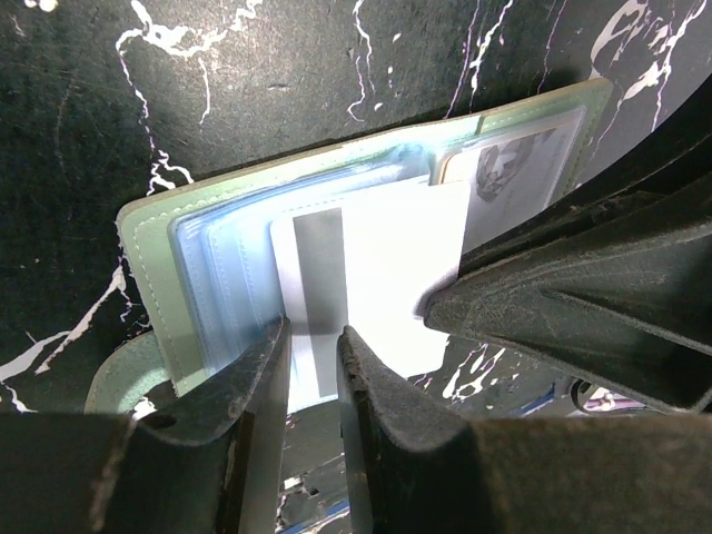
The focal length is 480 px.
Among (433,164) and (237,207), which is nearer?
(237,207)

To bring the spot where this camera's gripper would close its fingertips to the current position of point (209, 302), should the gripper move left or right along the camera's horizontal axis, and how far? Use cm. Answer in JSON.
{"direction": "left", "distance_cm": 2.5}

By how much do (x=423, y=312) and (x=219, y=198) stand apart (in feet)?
0.271

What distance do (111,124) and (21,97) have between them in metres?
0.016

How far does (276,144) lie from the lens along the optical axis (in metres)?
0.115

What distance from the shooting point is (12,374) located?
0.111 metres

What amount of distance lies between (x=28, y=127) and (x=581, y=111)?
0.164 m

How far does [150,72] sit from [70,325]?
0.064 m

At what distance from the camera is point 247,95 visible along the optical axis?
10.3cm

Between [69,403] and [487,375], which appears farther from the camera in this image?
[487,375]

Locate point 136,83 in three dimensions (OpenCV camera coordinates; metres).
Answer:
(-0.042, -0.035, 0.089)

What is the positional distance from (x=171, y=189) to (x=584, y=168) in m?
0.168

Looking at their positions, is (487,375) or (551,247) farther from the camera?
(487,375)

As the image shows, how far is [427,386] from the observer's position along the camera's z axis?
25.5cm

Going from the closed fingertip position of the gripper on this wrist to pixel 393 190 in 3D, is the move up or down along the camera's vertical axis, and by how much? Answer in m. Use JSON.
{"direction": "up", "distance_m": 0.040}

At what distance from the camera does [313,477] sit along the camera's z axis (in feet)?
0.823

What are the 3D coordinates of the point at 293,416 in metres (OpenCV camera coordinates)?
(-0.026, 0.062, 0.197)

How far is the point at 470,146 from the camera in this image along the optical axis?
14.4 cm

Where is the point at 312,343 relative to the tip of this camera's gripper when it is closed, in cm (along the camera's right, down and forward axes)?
(0.0, 0.5, 0.6)

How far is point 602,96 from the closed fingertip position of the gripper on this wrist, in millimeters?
131

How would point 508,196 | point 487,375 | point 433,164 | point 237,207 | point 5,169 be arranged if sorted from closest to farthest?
point 5,169 < point 237,207 < point 433,164 < point 508,196 < point 487,375

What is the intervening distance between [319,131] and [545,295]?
7.8 cm

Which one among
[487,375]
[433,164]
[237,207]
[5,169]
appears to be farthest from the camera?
[487,375]

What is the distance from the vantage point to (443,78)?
0.132 metres

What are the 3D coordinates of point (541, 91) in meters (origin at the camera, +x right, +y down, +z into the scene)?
(0.059, -0.056, 0.158)

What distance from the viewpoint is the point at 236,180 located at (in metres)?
0.112

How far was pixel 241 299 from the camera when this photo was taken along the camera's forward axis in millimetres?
131
